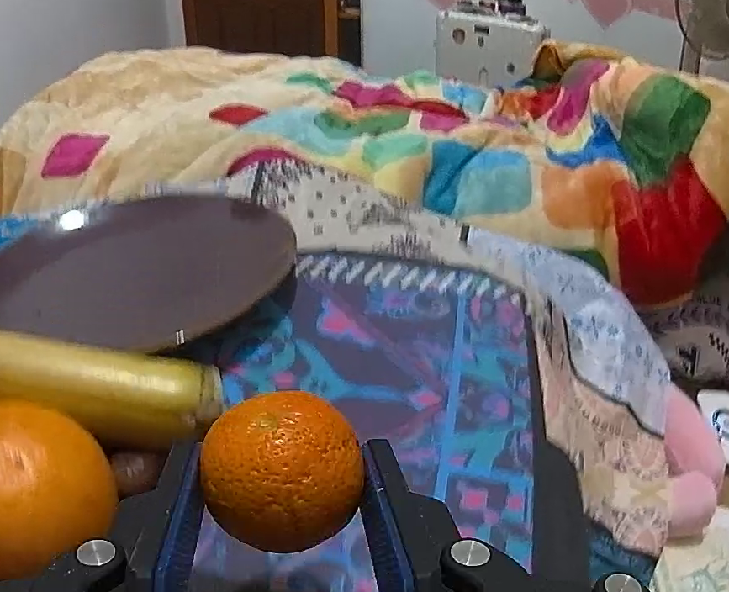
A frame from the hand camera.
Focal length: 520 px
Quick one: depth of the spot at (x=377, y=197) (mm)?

about 481 millimeters

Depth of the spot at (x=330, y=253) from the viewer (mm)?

about 301 millimeters

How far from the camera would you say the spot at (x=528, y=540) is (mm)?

about 153 millimeters

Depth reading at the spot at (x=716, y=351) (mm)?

about 481 millimeters

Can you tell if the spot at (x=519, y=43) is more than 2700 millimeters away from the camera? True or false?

false

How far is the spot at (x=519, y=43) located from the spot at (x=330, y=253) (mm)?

about 1519 millimeters

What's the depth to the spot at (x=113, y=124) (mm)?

about 637 millimeters

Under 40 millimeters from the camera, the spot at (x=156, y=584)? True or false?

false

